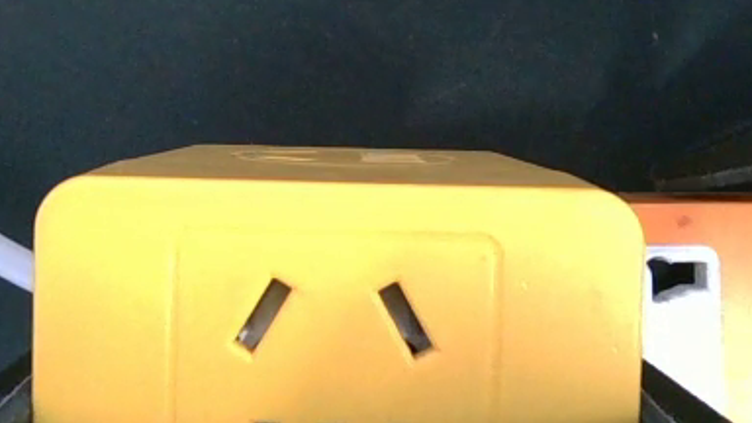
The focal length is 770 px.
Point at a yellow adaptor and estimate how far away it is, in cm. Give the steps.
Position in the image: (328, 367)
Opposite edges: (34, 365), (639, 365)
Apparent size = 639 - 34 = 605 px
Real size ≈ 5.6 cm
Depth = focal length · real size / apparent size = 770 · 5.6 / 605 = 7.1 cm
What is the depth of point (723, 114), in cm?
16.1
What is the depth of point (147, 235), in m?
0.07
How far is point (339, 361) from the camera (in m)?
0.07
